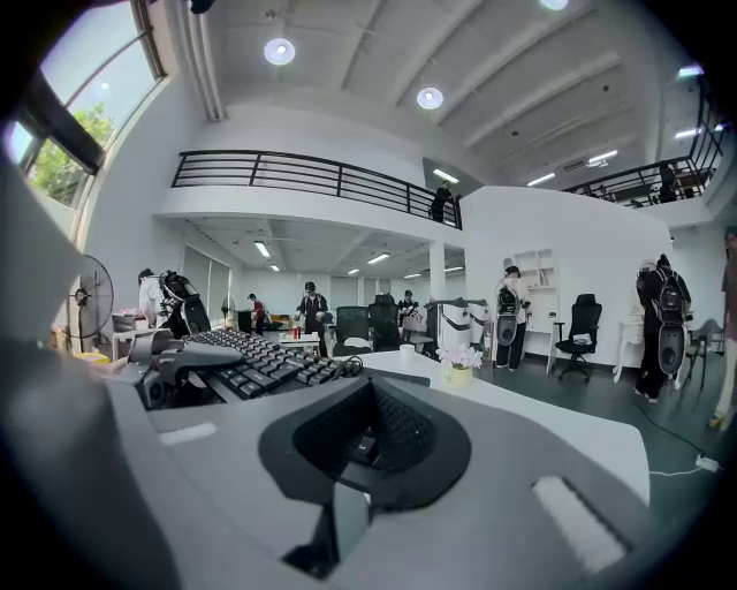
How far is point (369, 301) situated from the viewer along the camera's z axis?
606.9 cm

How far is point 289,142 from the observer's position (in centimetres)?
226.3

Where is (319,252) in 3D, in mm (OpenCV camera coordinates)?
(-1374, -1043, 4389)

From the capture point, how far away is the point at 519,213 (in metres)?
2.24

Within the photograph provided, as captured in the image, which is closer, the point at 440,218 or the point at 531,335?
the point at 531,335

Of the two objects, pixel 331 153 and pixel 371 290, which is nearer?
pixel 331 153

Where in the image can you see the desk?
[542,415]

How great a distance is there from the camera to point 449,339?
7.950ft

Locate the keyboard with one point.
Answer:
(259, 360)

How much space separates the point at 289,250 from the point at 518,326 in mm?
4898

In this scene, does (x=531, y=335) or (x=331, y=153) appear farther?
(x=331, y=153)

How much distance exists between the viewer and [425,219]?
9.977ft

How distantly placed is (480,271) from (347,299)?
443.8 centimetres

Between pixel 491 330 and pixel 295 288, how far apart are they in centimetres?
542.0

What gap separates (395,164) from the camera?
3097 mm

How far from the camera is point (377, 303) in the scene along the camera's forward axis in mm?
2449

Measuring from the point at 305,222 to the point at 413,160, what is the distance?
2.73 m

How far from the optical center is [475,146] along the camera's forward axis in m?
3.54

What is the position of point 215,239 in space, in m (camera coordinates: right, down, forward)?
(-3.540, -1.217, 3.068)
